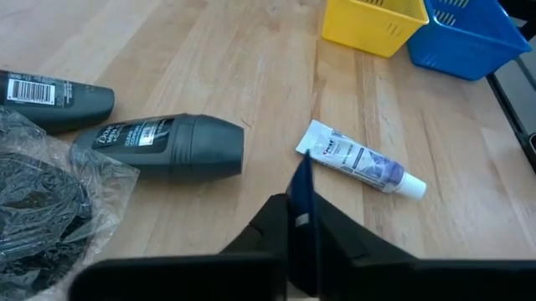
If the tube at (337, 151)'s image x-coordinate (increasing rightward) were mistakenly reported using the dark deodorant bottle at (182, 146)'s, would the value be too large or too small?
1) too large
2) too small
-> 2) too small
Suppose I flip the picture like a mirror. Where does the dark deodorant bottle at (182, 146) land relative to the tube at (337, 151): left or right?
1) right
2) left
-> 1) right
